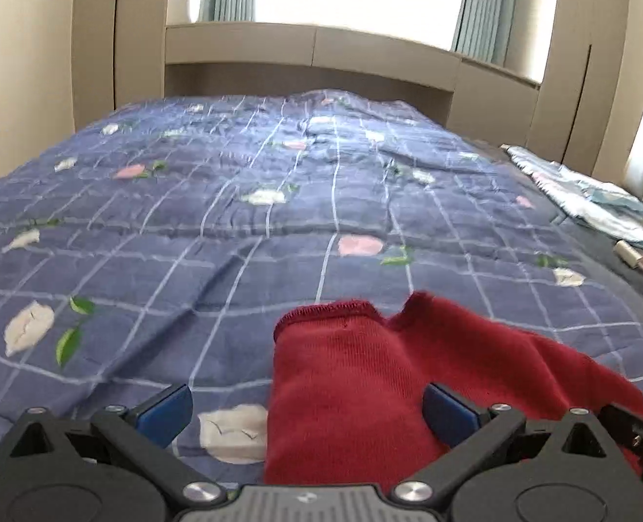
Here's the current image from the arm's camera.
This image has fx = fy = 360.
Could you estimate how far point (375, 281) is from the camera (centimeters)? I'd say 28.4 cm.
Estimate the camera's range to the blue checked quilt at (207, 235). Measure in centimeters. Approximately 34.0 cm.
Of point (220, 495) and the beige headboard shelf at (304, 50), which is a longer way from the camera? The beige headboard shelf at (304, 50) is the more distant one.
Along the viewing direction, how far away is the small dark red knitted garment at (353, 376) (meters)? The small dark red knitted garment at (353, 376) sits about 0.150 m away.
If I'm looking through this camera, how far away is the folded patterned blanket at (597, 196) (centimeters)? The folded patterned blanket at (597, 196) sits about 81.7 cm away.
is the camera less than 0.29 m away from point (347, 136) no
